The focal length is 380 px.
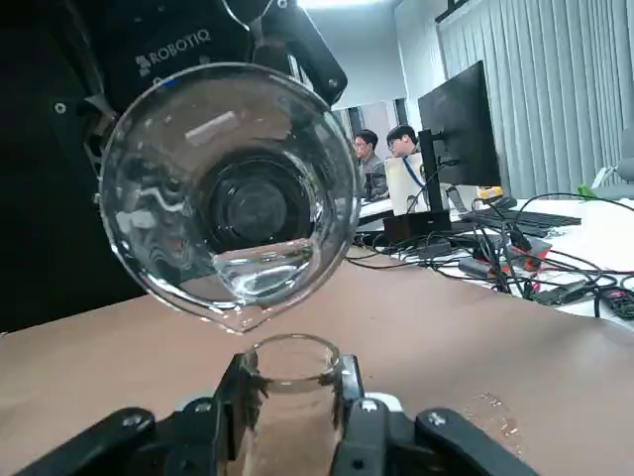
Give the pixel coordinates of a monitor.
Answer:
(456,123)

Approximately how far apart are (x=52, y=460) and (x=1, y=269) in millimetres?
1398

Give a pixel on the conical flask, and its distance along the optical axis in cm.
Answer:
(292, 398), 12.0 cm

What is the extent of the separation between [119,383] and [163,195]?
575 millimetres

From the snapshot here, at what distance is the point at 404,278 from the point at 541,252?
27.6 centimetres

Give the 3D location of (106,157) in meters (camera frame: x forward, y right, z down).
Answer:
(0.185, -0.103, -0.040)

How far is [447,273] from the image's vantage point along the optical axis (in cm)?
83.2

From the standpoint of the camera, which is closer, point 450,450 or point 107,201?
point 450,450

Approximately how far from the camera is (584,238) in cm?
80.8

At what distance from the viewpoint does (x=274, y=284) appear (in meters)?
0.195

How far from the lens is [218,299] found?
0.191 meters

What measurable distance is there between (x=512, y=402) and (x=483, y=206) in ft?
3.866

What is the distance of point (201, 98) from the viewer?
0.194 m

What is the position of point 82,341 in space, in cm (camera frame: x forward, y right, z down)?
(92.8, -57.5, 24.9)

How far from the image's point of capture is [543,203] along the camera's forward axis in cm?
122.4

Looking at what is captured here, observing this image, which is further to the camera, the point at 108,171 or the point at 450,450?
the point at 108,171

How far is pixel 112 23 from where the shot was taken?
0.726 ft

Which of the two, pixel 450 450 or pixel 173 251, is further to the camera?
pixel 173 251

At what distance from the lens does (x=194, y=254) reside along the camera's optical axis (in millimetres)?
200
